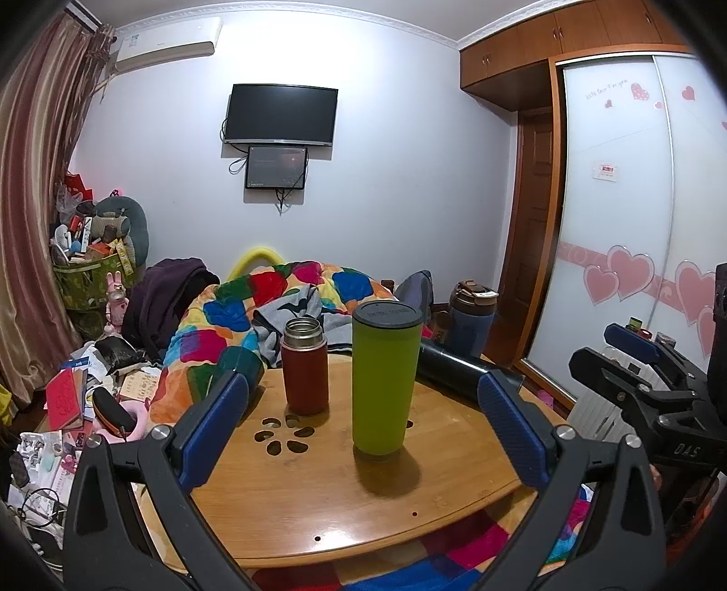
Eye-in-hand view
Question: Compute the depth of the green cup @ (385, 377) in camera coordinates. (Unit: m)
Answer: 0.244

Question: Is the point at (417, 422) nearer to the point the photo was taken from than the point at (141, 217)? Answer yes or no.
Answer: yes

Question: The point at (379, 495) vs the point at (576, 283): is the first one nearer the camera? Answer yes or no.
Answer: yes

